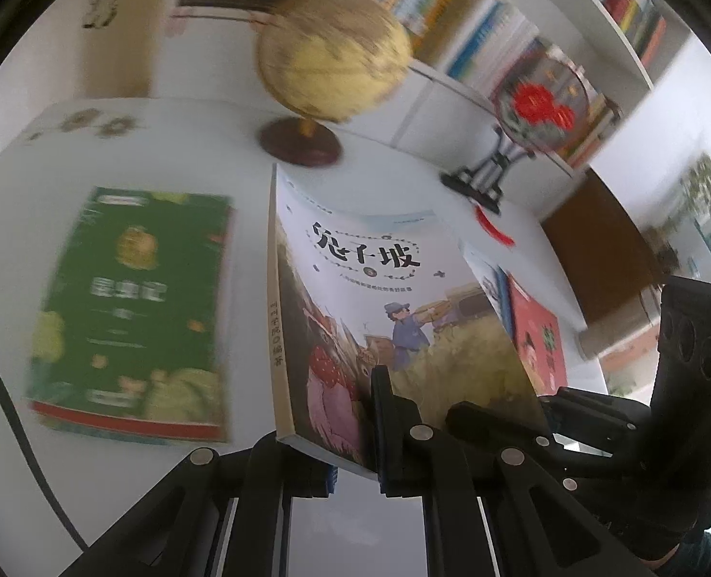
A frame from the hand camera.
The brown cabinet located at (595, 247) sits 55.2 centimetres from the camera.
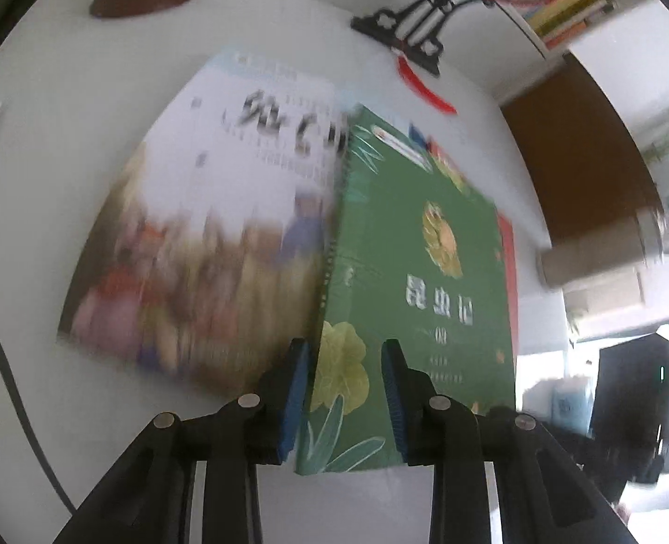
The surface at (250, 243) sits 13.3 centimetres from the camera.
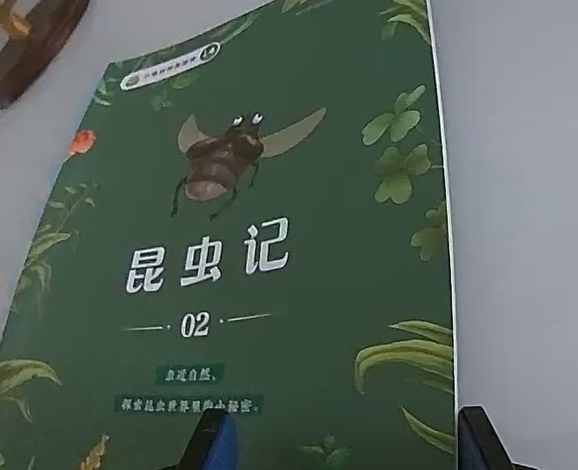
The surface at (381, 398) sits 12.4 centimetres from the camera.
